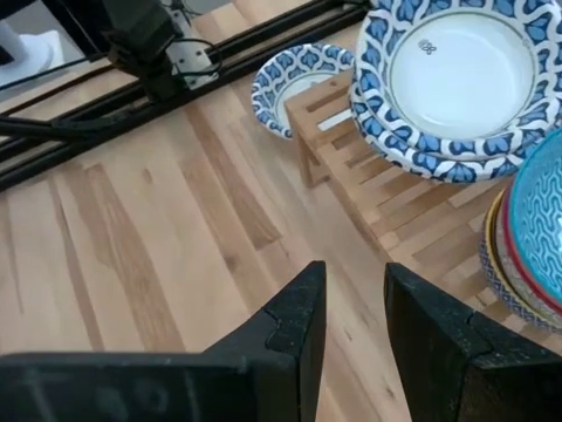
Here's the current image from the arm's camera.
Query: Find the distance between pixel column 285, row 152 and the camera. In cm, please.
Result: 57.3 centimetres.
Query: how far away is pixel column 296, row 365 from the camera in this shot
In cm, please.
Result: 6.1 centimetres.
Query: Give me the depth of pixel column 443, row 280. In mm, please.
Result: 307 millimetres.
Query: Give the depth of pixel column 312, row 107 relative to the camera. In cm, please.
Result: 39.9 centimetres.
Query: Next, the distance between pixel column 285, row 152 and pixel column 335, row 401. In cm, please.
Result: 34.2 centimetres.
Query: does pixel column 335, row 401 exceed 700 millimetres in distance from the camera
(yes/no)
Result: No.
